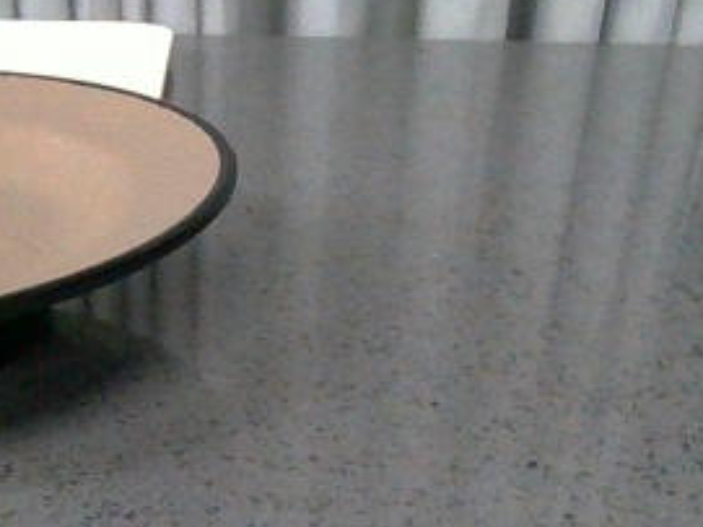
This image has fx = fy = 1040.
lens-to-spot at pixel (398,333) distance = 13 inches
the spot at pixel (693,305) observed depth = 14 inches
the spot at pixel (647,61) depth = 29 inches
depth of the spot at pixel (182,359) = 11 inches
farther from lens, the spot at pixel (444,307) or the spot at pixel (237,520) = the spot at pixel (444,307)
